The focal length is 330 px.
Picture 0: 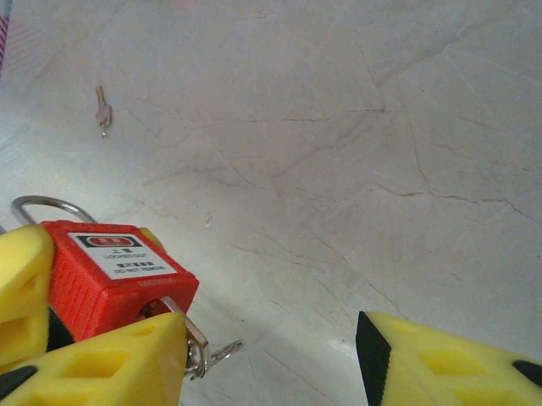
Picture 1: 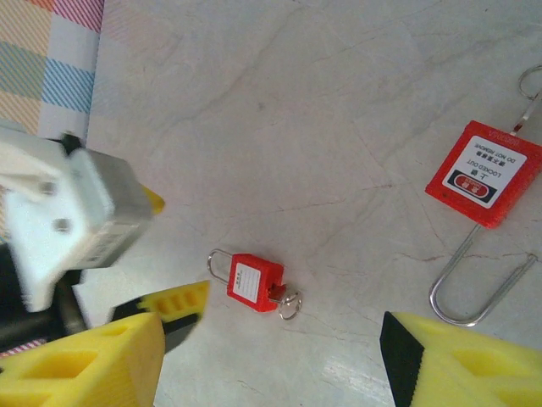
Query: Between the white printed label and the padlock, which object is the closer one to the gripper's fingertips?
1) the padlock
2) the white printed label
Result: 2) the white printed label
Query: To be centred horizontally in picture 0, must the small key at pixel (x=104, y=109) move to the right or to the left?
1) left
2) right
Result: 2) right
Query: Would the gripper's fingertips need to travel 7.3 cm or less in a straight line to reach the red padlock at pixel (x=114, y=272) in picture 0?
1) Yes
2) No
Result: 1) Yes
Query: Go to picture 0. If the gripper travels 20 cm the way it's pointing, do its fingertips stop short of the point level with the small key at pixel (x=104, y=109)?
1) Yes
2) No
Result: 1) Yes
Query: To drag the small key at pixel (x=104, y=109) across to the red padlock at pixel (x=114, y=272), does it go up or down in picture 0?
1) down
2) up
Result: 1) down
